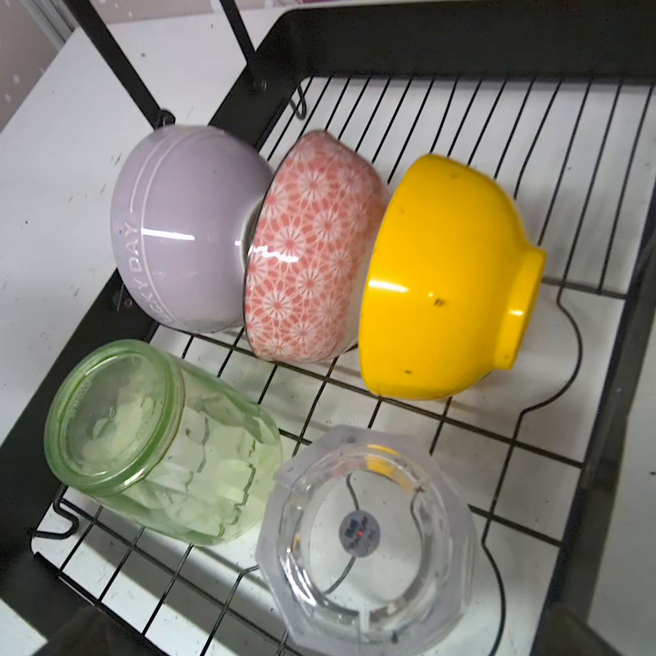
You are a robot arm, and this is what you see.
Which side of the dish rack near (557, 95) would you tap to send it away from the middle of the picture, left or right?
=> left
After a top-bottom mirror of this image, would the lilac bowl near (196, 178) sit in the left or right half?
=> left
